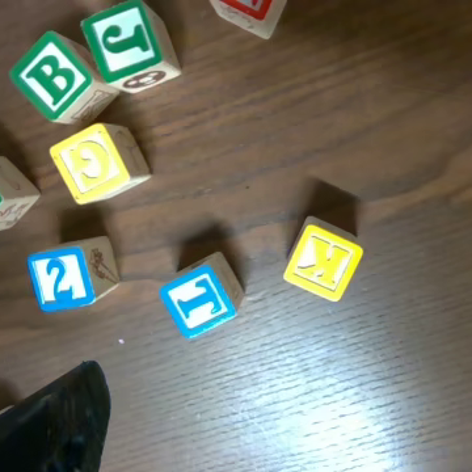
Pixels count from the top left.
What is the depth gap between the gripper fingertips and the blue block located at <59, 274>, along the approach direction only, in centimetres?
11.0cm in the pointing direction.
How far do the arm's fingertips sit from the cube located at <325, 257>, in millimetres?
About 113mm straight-line.
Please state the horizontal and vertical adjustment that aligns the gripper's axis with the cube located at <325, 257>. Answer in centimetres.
The gripper should go 1.5cm to the right and 2.4cm down.
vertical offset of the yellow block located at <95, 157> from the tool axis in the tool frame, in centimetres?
Shift 2.1cm up.
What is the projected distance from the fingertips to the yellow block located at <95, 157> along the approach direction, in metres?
0.124m along the approach axis.
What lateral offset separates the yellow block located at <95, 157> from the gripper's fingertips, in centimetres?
Roughly 9.4cm to the left.
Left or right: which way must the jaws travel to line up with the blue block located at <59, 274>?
Left, no doubt.
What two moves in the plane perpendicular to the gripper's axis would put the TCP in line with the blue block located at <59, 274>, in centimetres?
Move 11.7cm to the left and 3.5cm down.
